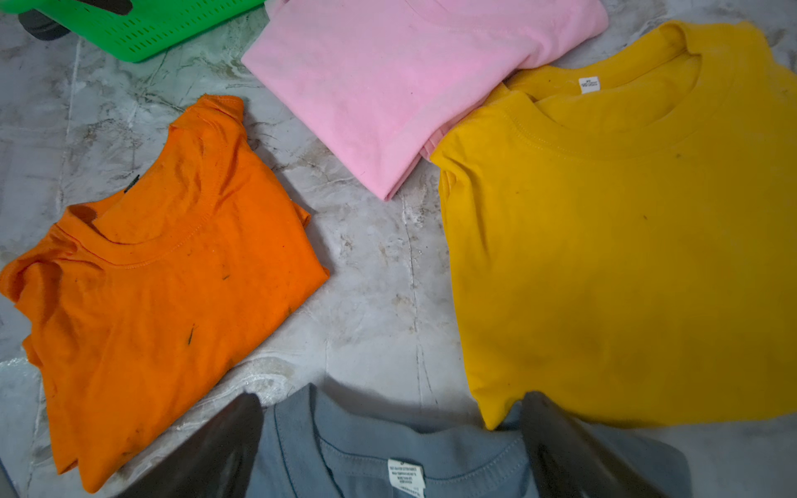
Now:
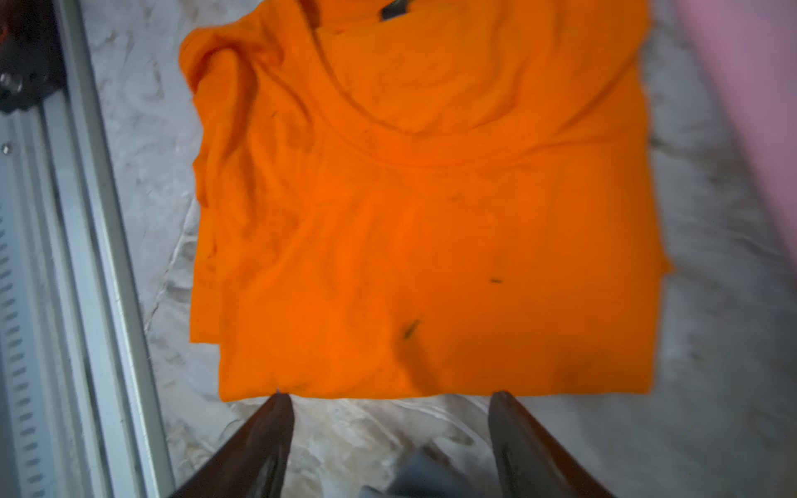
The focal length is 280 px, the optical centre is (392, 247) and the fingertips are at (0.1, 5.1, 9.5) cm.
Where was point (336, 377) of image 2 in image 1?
[159, 401]
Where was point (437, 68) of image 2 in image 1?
[155, 200]
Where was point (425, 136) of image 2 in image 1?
[163, 234]
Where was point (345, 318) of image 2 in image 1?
[152, 362]
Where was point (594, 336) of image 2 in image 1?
[284, 268]
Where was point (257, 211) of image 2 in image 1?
[78, 341]
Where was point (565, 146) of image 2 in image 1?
[231, 194]
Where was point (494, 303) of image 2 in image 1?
[229, 289]
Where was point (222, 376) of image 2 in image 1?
[83, 474]
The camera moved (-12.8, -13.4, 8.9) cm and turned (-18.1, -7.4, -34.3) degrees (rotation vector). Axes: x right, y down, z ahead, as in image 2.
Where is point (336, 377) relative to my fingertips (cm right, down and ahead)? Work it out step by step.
Same point in image 1: (159, 401)
Lens distortion: small
With the camera's turn undone = (159, 401) rotated by (18.1, 7.4, 34.3) degrees = (205, 174)
Shift in y = 174 - 377 = -203 px
Pixels from centre = 174 - 247 = -73 px
Depth = (focal length * move down - pixels from centre * move ahead) / shift = (280 * (-13.4) - (-73) * 8.9) / (-203) = (-3752 - (-649.7)) / (-203) = -3102.3 / (-203) = 15.3 cm
Right of the camera ~ -3.1 cm
Down from the camera ~ 6.6 cm
Offset = (right, down, depth) - fingertips = (-3.1, 6.6, 15.3) - (0.1, 5.1, 9.5) = (-3.2, 1.5, 5.8) cm
Between the fingers? no
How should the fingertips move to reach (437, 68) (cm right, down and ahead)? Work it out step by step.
Same point in image 1: (155, 200)
Lens distortion: small
With the camera's turn undone = (155, 200) rotated by (18.1, 7.4, 34.3) degrees = (271, -20)
Shift in x = 271 - 437 = -166 px
Pixels from centre = 271 - 392 = -121 px
Depth = (focal length * move right - pixels from centre * move ahead) / shift = (280 * (-12.8) - (-121) * 8.9) / (-166) = (-3584 - (-1076.9)) / (-166) = -2507.1 / (-166) = 15.1 cm
Right of the camera ~ 2.4 cm
Down from the camera ~ -9.0 cm
Offset = (right, down, depth) - fingertips = (2.4, -9.0, 15.1) - (0.1, 5.1, 9.5) = (2.3, -14.1, 5.6) cm
Between the fingers? no
